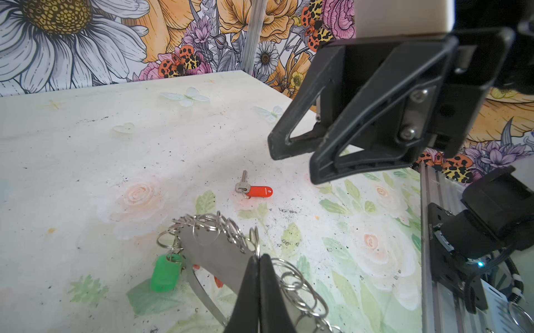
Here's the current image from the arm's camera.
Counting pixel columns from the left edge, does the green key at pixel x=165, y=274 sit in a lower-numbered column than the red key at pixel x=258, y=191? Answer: Yes
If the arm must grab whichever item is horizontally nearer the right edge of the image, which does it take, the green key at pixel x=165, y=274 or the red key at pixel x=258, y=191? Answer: The red key
